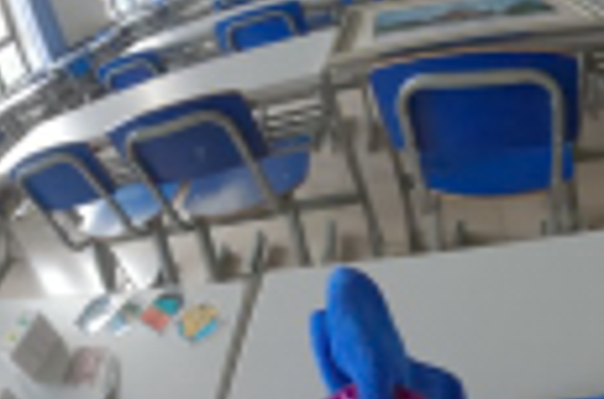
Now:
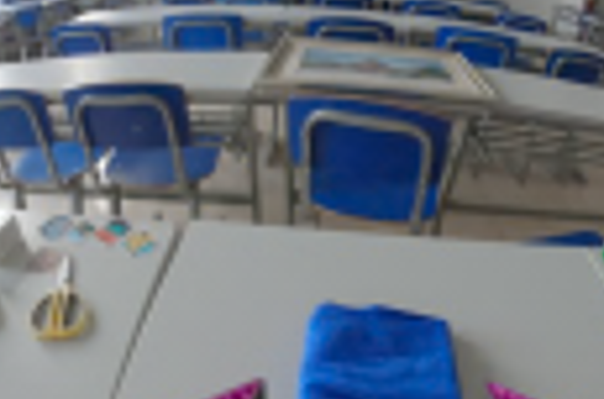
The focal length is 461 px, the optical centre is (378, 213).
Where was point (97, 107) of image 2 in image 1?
[147, 141]
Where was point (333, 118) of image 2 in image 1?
[430, 84]
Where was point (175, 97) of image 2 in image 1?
[235, 105]
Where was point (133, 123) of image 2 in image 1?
[196, 146]
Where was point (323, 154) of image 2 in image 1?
[428, 130]
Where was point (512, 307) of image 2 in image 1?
out of view
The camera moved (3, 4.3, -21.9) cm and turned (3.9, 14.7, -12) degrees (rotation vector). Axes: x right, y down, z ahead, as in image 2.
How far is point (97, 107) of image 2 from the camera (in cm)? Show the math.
In image 1: (147, 141)
Lens distortion: too large to triangulate
Depth by eye ≈ 103.6 cm
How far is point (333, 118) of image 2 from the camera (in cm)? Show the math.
In image 1: (430, 84)
Lens distortion: small
Without the rotation = (430, 84) rotated by (-3.9, -14.7, 12) degrees = (334, 119)
Parallax in x = 334 - 333 = 1 px, too small to triangulate
Depth by eye ≈ 101.7 cm
